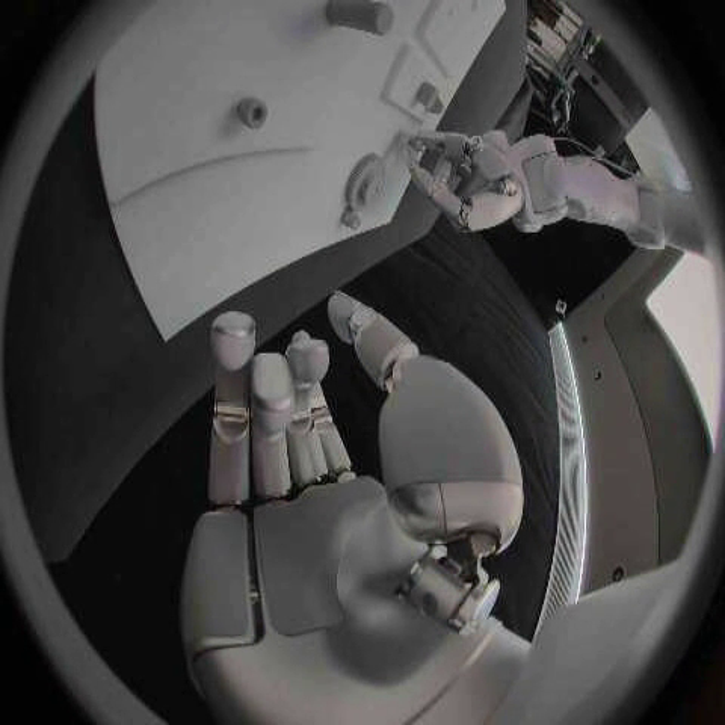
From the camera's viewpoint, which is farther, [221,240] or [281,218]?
[281,218]

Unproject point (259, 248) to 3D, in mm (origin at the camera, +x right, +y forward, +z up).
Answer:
(-90, 164, 84)

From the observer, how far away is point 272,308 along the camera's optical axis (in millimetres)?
257

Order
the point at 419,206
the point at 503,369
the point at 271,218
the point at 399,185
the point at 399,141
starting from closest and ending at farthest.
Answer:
1. the point at 271,218
2. the point at 399,141
3. the point at 399,185
4. the point at 419,206
5. the point at 503,369

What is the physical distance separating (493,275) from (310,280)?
6.065 feet

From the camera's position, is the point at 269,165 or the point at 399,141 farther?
the point at 399,141

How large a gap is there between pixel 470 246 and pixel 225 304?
202.5cm

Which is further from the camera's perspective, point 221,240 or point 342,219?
point 342,219

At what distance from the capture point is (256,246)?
0.159 m

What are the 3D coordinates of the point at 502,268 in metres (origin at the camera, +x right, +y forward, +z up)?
(1.373, 1.565, 0.719)

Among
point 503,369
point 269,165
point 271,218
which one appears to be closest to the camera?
point 269,165

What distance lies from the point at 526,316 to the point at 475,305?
0.581m

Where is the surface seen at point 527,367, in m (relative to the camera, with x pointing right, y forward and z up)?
(1.329, 1.260, -0.031)

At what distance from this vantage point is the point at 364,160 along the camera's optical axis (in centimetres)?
17.9

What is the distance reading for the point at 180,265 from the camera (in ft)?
0.348

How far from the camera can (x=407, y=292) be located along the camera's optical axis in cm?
136.9

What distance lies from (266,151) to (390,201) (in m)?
0.240

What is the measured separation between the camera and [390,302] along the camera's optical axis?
133.2 centimetres

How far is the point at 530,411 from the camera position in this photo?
115.6 centimetres

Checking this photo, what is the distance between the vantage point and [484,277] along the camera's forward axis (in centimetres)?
149.6

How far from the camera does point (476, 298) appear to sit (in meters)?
1.411

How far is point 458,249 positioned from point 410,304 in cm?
75.3

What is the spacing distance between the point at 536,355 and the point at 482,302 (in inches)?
23.37
